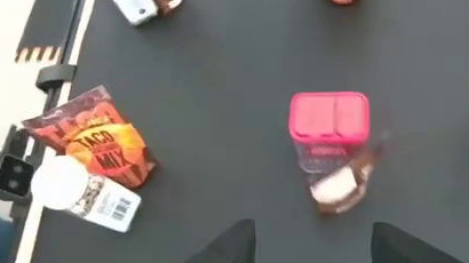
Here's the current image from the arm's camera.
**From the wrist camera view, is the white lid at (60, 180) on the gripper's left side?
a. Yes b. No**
a. Yes

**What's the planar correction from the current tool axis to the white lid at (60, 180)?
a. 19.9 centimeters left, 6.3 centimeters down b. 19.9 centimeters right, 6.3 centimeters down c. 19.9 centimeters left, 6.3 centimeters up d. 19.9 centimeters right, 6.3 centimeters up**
a. 19.9 centimeters left, 6.3 centimeters down

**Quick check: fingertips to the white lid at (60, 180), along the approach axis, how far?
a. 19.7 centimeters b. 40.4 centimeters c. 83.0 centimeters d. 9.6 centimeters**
a. 19.7 centimeters

